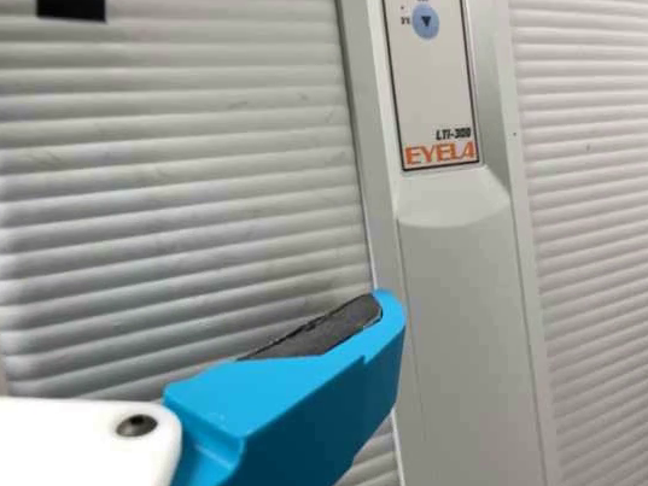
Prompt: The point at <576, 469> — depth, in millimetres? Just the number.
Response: 217

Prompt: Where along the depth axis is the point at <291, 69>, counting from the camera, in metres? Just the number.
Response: 0.17

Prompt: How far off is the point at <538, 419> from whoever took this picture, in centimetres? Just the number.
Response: 21

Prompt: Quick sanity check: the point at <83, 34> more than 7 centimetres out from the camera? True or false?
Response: True.

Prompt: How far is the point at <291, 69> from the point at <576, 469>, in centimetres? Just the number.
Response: 18

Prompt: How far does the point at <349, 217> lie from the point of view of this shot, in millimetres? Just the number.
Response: 176

